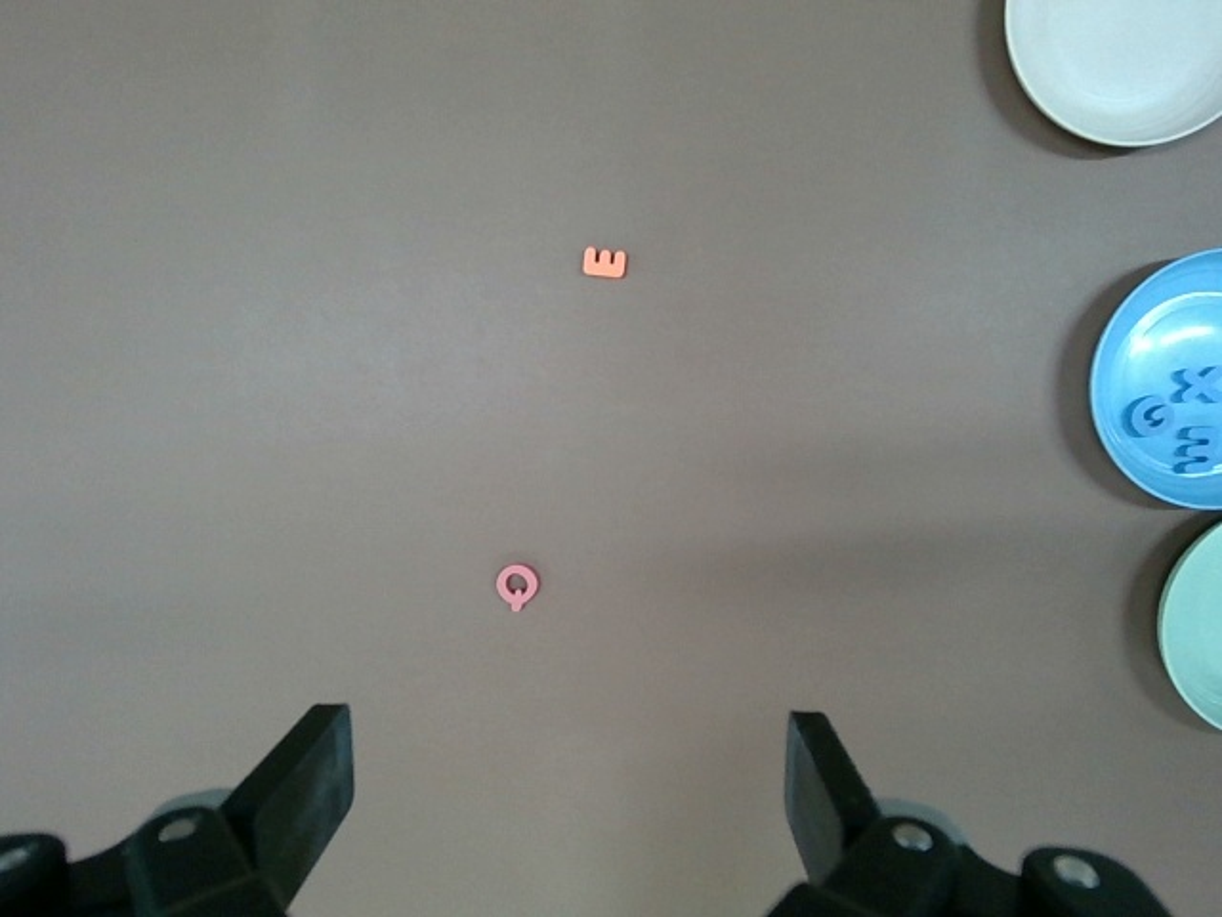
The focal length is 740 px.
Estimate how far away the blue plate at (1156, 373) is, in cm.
56.6
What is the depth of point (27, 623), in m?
0.621
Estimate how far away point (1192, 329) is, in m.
0.573
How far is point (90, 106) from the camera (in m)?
0.576
